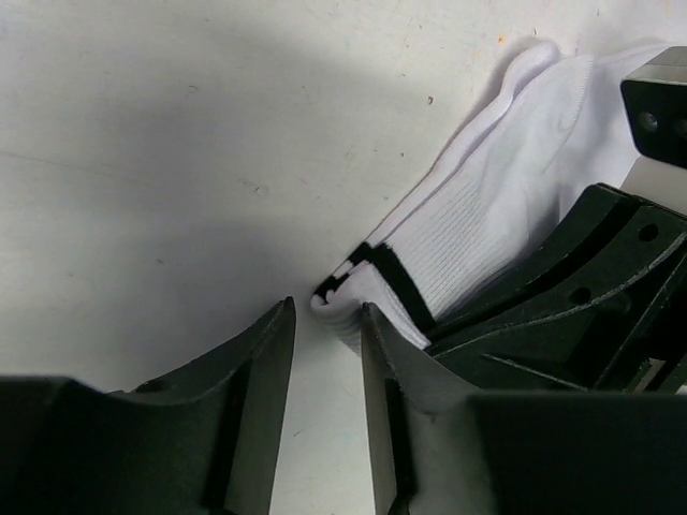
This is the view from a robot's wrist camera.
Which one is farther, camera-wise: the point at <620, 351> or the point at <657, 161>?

the point at <657, 161>

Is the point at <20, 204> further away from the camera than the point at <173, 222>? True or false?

false

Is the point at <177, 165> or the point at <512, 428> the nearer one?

the point at <512, 428>

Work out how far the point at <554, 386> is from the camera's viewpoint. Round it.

7 inches

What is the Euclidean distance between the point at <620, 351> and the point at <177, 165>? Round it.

7 inches

